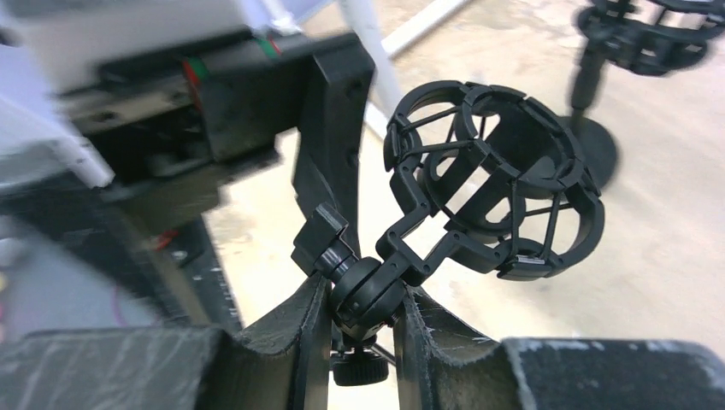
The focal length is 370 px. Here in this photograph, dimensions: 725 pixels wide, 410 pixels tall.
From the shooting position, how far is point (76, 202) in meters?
0.102

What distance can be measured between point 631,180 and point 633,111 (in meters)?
0.093

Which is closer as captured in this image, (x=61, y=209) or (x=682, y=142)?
(x=61, y=209)

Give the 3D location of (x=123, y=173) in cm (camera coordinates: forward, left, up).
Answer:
(14.0, 9.3, 1.4)

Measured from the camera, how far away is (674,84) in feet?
1.420

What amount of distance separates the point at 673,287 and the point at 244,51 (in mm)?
429

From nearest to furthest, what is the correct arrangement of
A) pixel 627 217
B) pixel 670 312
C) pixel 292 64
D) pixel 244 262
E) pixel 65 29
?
pixel 65 29 < pixel 292 64 < pixel 670 312 < pixel 627 217 < pixel 244 262

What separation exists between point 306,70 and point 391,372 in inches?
14.11

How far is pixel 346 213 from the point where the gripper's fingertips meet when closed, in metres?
0.032

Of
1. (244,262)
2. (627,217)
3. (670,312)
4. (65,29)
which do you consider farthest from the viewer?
(244,262)

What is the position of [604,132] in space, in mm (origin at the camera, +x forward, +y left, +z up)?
(422, -270, 89)

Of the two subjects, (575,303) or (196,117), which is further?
(575,303)

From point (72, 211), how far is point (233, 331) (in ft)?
1.403

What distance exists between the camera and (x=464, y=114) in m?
0.145

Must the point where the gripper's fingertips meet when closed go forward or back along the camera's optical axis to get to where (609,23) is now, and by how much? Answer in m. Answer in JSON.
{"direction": "forward", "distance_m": 0.137}

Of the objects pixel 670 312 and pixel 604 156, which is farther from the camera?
pixel 604 156

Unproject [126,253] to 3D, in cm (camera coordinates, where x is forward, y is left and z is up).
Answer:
(12.0, 7.9, -1.4)

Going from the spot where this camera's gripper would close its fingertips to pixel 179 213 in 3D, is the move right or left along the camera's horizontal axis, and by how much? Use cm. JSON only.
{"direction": "left", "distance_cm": 8.7}

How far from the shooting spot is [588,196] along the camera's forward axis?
0.498 ft

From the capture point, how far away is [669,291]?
35.5 cm

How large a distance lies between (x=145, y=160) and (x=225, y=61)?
2.14 inches

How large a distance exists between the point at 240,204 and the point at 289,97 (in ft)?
1.532

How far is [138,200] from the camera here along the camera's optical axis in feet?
0.478

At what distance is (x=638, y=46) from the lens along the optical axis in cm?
27.7

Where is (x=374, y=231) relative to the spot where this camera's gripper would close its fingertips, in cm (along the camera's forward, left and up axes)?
(33.3, -0.9, -0.2)

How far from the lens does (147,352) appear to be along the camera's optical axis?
0.032m

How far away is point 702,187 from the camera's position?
0.382 meters
